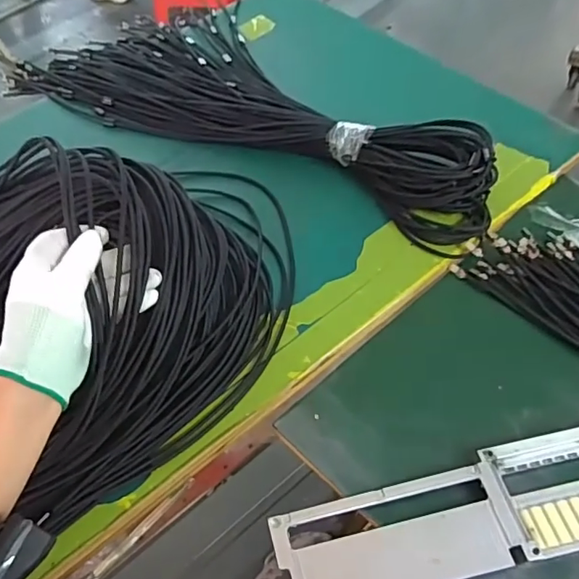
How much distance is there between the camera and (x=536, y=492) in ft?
1.45

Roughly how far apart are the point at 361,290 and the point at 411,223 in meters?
0.12

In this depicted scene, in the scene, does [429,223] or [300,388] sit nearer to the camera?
[300,388]

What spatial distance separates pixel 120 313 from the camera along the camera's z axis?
392 millimetres

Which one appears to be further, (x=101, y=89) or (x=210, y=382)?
(x=101, y=89)

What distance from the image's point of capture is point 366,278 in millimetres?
580

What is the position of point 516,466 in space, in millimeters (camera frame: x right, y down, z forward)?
(201, 162, 451)

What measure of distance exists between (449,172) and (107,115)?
45.9 cm

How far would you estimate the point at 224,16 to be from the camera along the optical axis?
3.013ft

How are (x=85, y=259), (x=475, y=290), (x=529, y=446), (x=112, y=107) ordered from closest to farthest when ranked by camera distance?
(x=85, y=259) < (x=529, y=446) < (x=475, y=290) < (x=112, y=107)

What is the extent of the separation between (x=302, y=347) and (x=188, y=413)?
13.5 cm

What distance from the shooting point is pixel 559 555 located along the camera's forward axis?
39.9 cm

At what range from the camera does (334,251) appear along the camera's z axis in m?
0.61

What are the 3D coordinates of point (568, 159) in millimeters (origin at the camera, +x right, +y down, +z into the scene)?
(333, -143, 700)

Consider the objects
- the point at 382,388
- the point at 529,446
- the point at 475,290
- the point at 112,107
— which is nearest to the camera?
the point at 529,446

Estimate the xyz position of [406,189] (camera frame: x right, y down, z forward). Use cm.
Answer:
(12.8, -10.1, 63.2)

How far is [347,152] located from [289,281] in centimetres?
18.6

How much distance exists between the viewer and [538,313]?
0.57 m

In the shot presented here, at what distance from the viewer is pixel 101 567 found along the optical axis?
67.8 cm

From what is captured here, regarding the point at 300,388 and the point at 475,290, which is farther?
the point at 475,290

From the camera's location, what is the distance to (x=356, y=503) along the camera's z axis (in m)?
0.43

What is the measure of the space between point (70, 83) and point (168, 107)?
0.547ft

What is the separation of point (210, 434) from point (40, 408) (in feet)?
0.54
